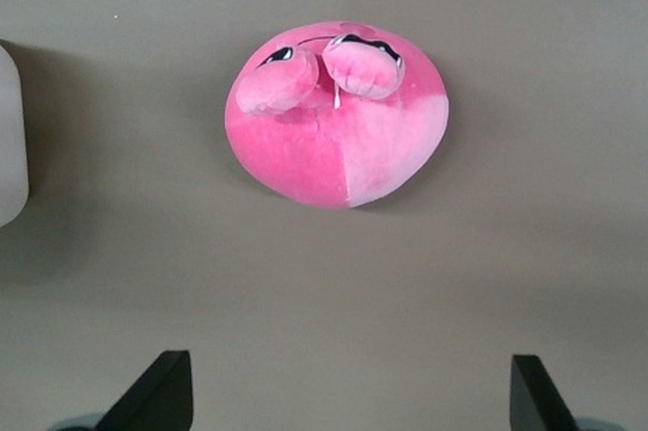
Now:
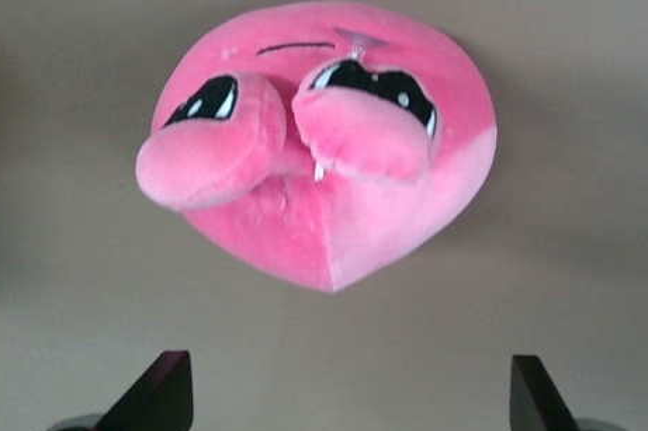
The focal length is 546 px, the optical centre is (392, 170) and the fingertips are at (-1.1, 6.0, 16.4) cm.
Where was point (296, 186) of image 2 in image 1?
[323, 114]
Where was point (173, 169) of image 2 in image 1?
[262, 83]
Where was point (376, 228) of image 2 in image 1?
[372, 145]
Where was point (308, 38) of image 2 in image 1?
[327, 34]
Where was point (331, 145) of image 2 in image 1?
[344, 67]
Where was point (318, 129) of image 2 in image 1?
[337, 61]
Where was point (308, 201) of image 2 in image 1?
[331, 122]
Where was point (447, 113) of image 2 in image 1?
[411, 73]
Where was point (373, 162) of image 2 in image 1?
[367, 73]
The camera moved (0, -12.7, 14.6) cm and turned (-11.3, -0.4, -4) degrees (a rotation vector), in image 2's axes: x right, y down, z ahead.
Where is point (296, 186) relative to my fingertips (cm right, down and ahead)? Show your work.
Same point in image 1: (323, 114)
Lens distortion: small
Without the rotation = (323, 114) rotated by (11.3, 0.4, 4) degrees = (332, -3)
Shift in y = -3 - 186 = -189 px
Pixels from centre = -3 - 170 = -173 px
Depth = (focal length × move down - pixels from centre × move ahead) / shift = (546 × (-12.7) - (-173) × 14.6) / (-189) = (-6934.2 - (-2525.8)) / (-189) = -4408.4 / (-189) = 23.3 cm
Right of the camera = (x - centre x) × depth / focal length = (296 - 392) × 23.3 / 546 = -4.1 cm
Down from the camera = (y - centre y) × depth / focal length = (186 - 170) × 23.3 / 546 = 0.7 cm
From the fingertips = (right, down, depth) - fingertips = (-4.1, 0.7, 23.3) - (-1.1, 6.0, 16.4) = (-3.0, -5.3, 6.9) cm
Between the fingers? no
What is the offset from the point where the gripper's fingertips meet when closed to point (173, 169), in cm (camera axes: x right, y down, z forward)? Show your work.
Same point in image 1: (262, 83)
Lens distortion: small
Without the rotation = (262, 83) rotated by (11.3, 0.4, 4) degrees = (270, -42)
Shift in y = -42 - 169 = -211 px
Pixels from centre = -42 - 170 = -212 px
Depth = (focal length × move down - pixels from centre × move ahead) / shift = (546 × (-12.7) - (-212) × 14.6) / (-211) = (-6934.2 - (-3095.2)) / (-211) = -3839 / (-211) = 18.2 cm
Right of the camera = (x - centre x) × depth / focal length = (173 - 392) × 18.2 / 546 = -7.3 cm
Down from the camera = (y - centre y) × depth / focal length = (169 - 170) × 18.2 / 546 = 0.0 cm
From the fingertips = (right, down, depth) - fingertips = (-7.3, 0.0, 18.2) - (-1.1, 6.0, 16.4) = (-6.2, -6.0, 1.8) cm
Between the fingers? no
